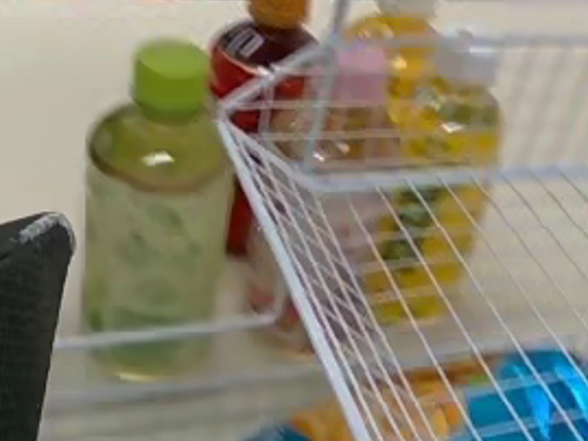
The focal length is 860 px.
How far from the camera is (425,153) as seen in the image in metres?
0.385

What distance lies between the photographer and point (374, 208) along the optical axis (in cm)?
37.5

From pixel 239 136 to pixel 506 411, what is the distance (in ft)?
0.407

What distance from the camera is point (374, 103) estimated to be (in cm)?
35.6

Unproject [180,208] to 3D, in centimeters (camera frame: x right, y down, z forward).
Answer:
(-4.5, -0.5, 33.8)

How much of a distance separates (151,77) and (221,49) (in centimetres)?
10.1

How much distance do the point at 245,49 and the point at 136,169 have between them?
10.7cm

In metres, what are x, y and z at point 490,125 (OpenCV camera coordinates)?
(0.092, -0.044, 0.397)

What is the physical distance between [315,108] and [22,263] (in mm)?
189

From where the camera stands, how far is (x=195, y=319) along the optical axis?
38.3 centimetres

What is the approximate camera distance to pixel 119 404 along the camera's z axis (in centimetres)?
38.8

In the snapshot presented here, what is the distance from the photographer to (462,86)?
1.264 ft

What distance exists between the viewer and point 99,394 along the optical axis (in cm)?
39.0

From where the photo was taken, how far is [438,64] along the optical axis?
0.388 metres

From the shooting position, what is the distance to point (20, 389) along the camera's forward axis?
0.085 metres

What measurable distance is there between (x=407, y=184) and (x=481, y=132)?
118 mm

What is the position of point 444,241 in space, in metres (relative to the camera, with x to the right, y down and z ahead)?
(0.073, 0.010, 0.414)

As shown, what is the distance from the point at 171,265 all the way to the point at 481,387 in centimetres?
13.7
